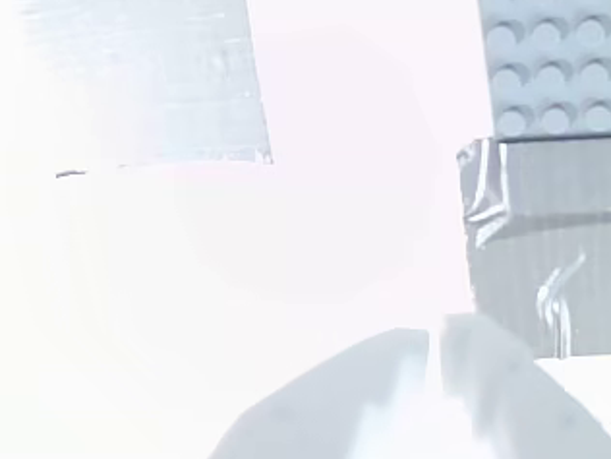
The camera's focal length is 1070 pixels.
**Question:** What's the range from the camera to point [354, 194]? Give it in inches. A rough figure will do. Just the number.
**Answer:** 8

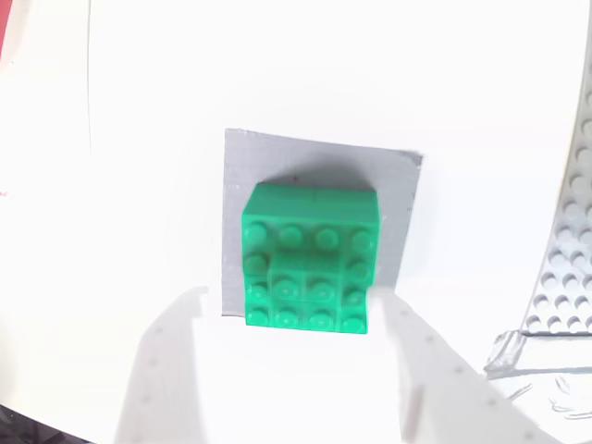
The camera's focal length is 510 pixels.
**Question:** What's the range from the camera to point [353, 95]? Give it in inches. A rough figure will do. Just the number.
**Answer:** 5

